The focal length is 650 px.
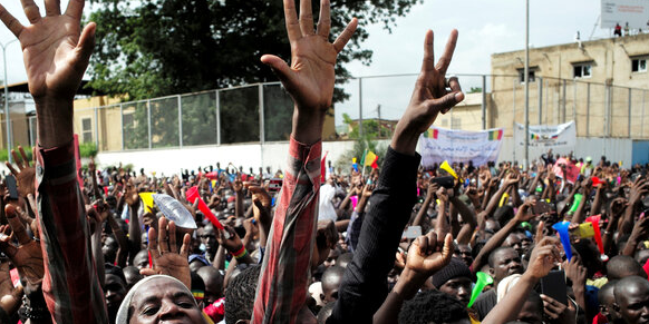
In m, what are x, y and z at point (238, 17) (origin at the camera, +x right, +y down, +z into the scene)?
(-3.75, -6.26, 28.06)

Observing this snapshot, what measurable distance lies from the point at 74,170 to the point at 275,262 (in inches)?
26.7

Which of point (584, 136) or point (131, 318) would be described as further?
point (584, 136)

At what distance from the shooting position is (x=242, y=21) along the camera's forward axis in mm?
28117

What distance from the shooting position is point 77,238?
1.75m

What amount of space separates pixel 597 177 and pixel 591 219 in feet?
17.0

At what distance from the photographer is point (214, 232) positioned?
7.18m

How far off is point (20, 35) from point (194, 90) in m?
25.4

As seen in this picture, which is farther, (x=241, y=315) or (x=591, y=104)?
(x=591, y=104)

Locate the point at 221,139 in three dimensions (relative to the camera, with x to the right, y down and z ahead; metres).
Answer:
(-3.73, -0.80, 23.23)

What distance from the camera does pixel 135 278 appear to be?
4.95 m

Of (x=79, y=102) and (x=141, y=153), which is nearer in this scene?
(x=141, y=153)

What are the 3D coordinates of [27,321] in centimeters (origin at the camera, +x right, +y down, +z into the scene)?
(-119, 64, 250)

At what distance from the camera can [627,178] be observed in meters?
16.9

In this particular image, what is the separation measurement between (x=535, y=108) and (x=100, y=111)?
22.9 meters

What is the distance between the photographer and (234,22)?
92.0ft

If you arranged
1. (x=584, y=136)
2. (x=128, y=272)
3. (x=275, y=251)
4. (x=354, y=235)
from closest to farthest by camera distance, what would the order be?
(x=275, y=251) → (x=128, y=272) → (x=354, y=235) → (x=584, y=136)

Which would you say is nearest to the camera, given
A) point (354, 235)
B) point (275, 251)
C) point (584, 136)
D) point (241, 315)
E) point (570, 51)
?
point (275, 251)

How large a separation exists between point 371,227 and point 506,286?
2.27 m

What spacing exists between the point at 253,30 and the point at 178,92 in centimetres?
422

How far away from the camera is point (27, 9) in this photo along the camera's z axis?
1.77 m

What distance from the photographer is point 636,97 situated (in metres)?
35.1

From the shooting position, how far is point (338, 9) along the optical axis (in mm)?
28612
